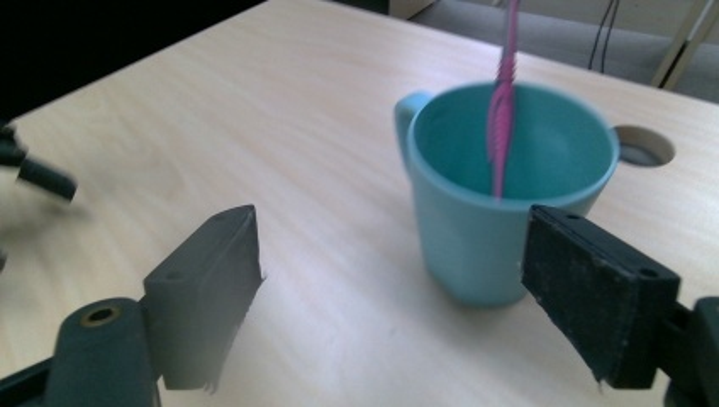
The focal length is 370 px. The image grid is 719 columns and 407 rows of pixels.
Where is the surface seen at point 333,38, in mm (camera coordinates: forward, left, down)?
(472, 33, -212)

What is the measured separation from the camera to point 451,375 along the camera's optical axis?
19.3 cm

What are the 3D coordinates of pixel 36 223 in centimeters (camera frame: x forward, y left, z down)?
(31.3, 27.6, 1.7)

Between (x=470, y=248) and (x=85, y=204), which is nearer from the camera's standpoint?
(x=470, y=248)

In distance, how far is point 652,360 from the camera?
6.6 centimetres

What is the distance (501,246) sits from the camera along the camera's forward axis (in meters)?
0.16

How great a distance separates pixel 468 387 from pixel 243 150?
267mm

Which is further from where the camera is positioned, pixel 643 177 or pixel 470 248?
pixel 643 177

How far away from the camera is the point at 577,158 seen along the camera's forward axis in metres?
0.17

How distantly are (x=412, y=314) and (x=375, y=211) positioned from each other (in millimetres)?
84

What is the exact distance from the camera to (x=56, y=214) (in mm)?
317

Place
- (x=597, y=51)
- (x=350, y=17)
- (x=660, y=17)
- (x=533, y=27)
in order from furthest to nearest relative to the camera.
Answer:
(x=533, y=27)
(x=597, y=51)
(x=660, y=17)
(x=350, y=17)

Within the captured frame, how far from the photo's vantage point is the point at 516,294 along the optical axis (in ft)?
0.65

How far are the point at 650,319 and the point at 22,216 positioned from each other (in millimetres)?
431

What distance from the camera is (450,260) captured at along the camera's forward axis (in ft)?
0.61

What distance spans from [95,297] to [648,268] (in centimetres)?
30.4

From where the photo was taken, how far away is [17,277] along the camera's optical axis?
0.28 metres

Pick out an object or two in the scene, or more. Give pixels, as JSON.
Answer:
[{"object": "pink toothbrush", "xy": [504, 102]}]
